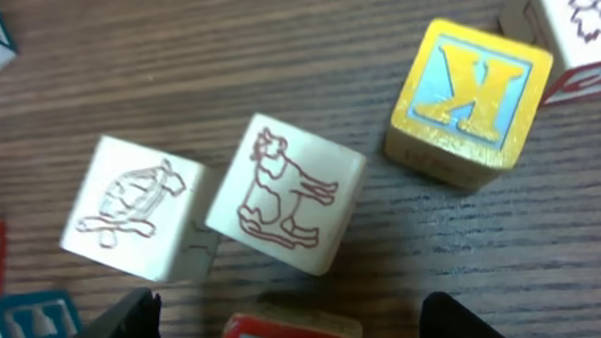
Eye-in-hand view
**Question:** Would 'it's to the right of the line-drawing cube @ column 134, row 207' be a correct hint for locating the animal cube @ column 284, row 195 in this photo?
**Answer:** yes

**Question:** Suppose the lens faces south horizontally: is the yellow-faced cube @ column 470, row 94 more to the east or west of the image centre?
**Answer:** west

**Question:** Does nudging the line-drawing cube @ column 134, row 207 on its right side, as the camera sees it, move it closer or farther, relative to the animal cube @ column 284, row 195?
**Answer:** farther

